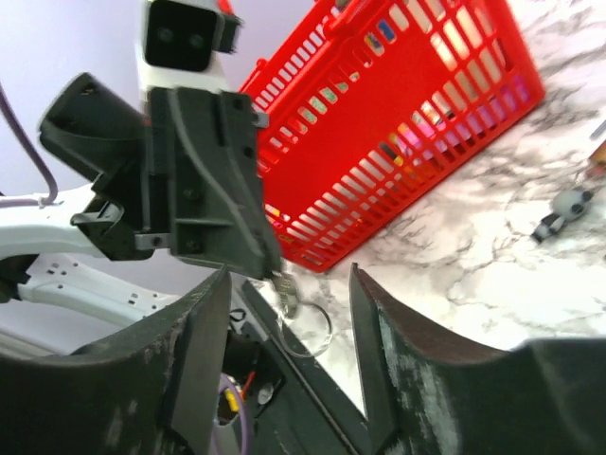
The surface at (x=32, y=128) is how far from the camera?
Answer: roughly 64.7 centimetres
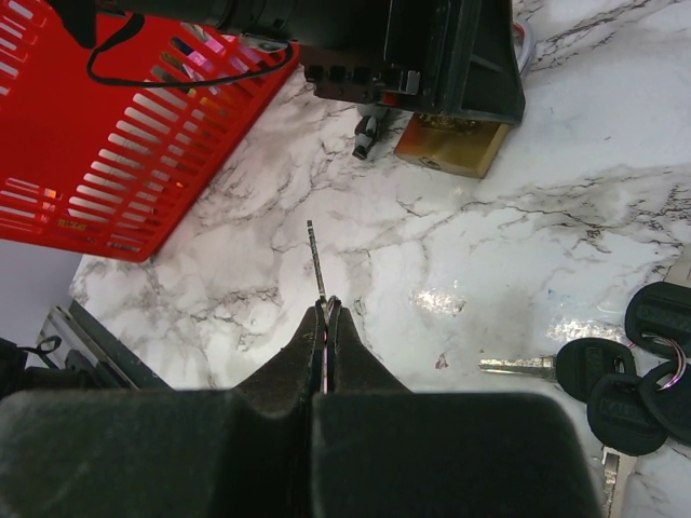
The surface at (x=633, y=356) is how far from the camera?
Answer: roughly 16.6 centimetres
